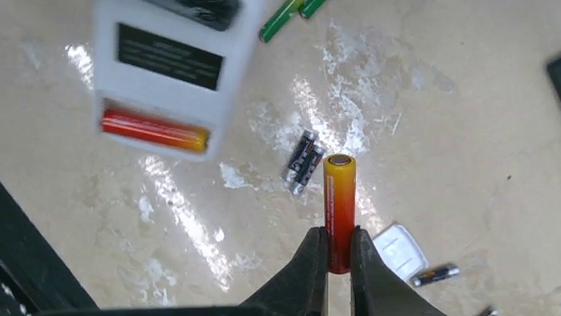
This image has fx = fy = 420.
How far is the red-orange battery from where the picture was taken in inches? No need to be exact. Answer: around 5 in
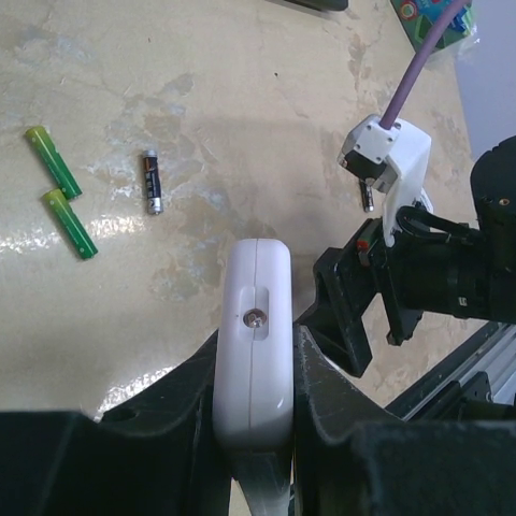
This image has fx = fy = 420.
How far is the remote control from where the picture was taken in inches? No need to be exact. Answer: around 4 in
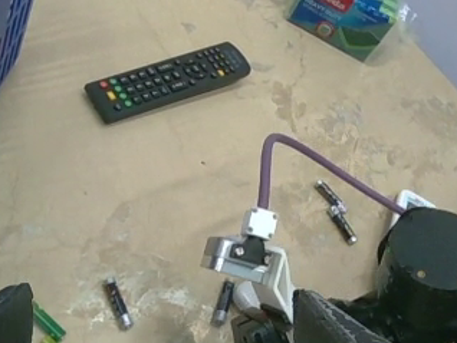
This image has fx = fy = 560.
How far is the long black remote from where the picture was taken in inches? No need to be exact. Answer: around 23 in
